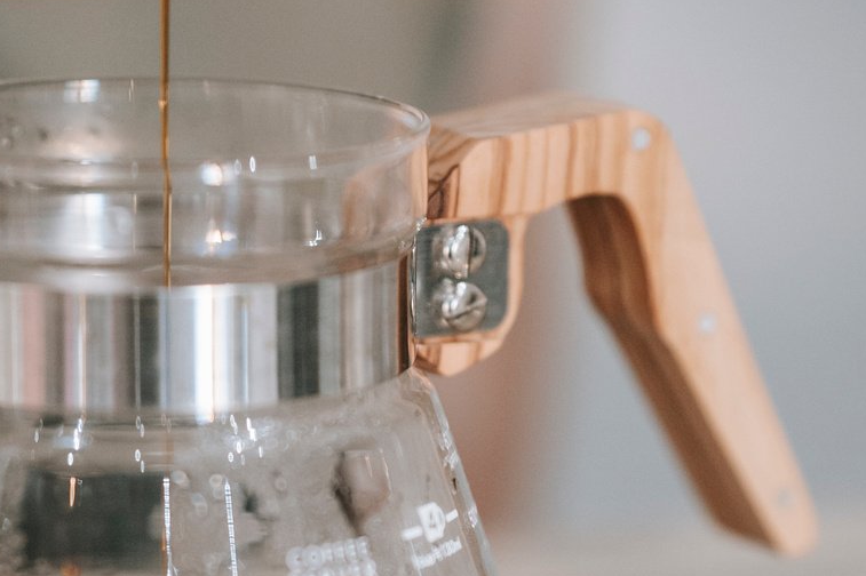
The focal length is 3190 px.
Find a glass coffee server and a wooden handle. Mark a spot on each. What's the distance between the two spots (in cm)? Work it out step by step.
Glass coffee server: pixel (201, 502), depth: about 46.2 cm
Wooden handle: pixel (630, 289), depth: about 52.4 cm
Offset across the image: about 7.7 cm
Depth offset = 52.4 - 46.2 = 6.2 cm
Distance = sqrt(offset across the image^2 + depth offset^2) = sqrt(7.7^2 + 6.2^2) = 9.9 cm
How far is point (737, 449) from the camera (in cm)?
54.0
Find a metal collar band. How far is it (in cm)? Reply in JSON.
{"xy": [142, 341], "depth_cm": 45.0}
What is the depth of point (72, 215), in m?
0.475
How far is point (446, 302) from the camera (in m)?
0.496
